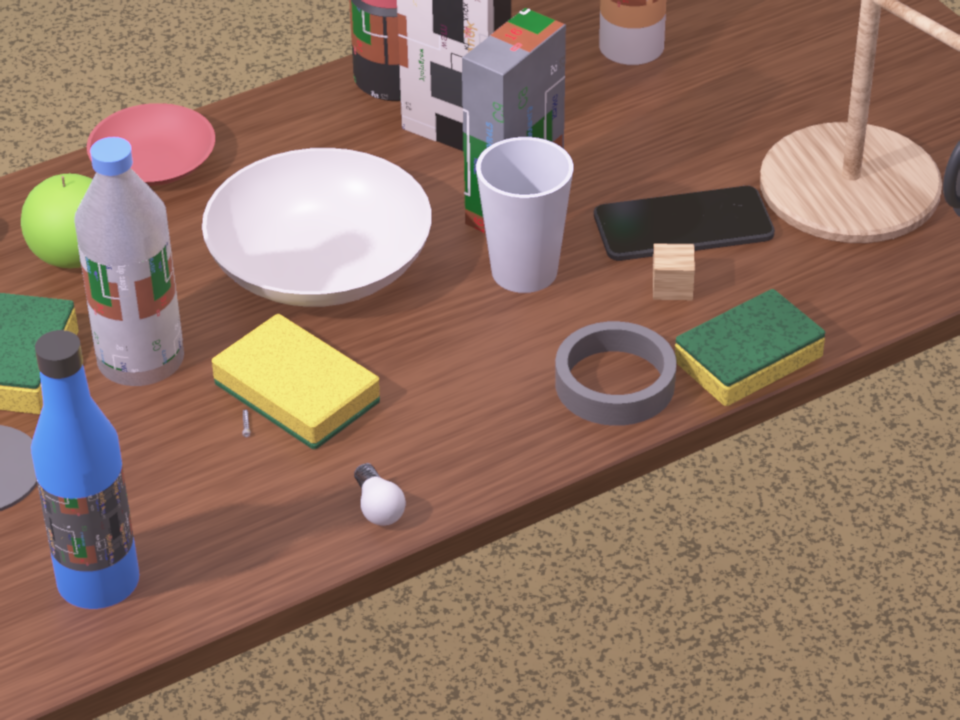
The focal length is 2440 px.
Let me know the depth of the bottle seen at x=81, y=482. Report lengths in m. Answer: 1.68 m
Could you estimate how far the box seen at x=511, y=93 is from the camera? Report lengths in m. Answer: 1.96 m
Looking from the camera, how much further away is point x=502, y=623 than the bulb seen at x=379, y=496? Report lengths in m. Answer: 0.99 m
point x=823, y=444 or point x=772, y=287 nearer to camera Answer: point x=772, y=287
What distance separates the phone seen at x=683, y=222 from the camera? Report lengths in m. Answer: 2.06 m
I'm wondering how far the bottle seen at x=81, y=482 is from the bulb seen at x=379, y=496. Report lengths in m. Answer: 0.24 m
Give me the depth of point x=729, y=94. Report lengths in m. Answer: 2.21 m
